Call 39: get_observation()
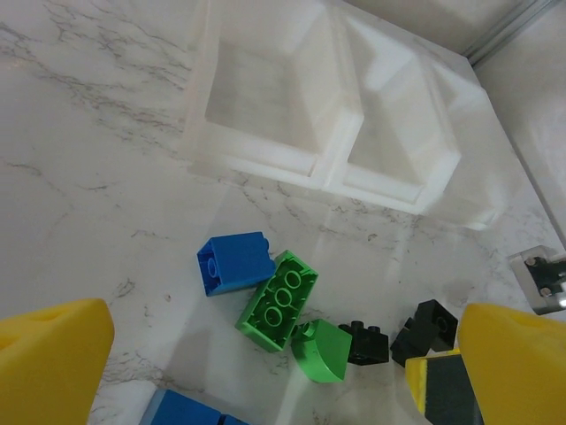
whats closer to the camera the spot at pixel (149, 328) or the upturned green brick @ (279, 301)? The spot at pixel (149, 328)
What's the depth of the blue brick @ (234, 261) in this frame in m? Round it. Approx. 0.22 m
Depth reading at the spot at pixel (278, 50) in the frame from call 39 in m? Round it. Approx. 0.37 m
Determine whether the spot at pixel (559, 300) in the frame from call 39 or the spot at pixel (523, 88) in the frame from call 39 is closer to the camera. The spot at pixel (559, 300) in the frame from call 39
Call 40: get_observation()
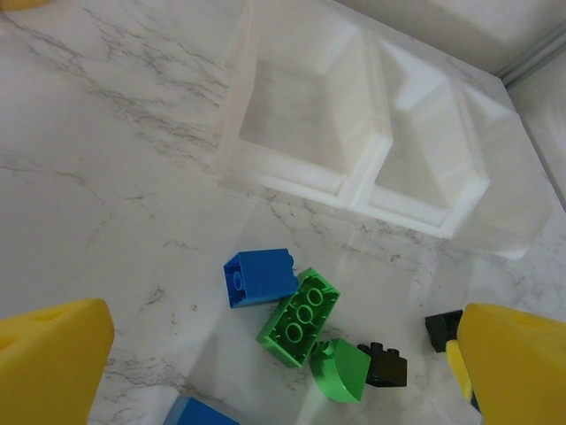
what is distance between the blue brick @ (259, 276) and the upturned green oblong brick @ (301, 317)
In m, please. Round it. Approx. 0.05 m
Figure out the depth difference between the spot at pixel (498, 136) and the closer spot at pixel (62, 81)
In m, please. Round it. Approx. 0.19 m
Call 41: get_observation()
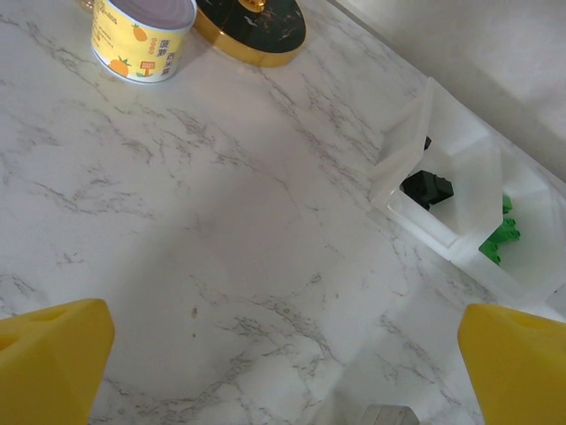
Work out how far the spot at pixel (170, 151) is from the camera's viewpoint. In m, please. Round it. Approx. 0.29 m
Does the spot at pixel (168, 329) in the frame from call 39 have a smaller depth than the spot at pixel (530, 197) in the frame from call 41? Yep
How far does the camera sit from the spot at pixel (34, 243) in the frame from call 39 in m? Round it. Approx. 0.20 m
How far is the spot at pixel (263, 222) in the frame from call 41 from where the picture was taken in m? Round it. Approx. 0.31 m
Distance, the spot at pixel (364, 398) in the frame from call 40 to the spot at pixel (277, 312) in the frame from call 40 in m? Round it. Approx. 0.10 m
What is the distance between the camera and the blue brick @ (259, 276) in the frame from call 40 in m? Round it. Approx. 0.23 m
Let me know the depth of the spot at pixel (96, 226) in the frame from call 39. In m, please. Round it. Approx. 0.22 m
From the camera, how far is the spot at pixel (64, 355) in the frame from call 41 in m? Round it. Approx. 0.07 m
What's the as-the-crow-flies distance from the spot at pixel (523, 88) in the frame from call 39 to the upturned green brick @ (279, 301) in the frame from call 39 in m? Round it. Approx. 0.69 m
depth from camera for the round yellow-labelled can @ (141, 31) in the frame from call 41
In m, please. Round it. Approx. 0.26 m
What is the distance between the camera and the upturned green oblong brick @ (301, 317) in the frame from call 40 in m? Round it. Approx. 0.25 m
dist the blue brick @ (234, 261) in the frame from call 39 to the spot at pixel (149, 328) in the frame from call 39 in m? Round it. Approx. 0.07 m
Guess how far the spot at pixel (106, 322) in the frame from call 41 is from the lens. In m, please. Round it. Approx. 0.09 m
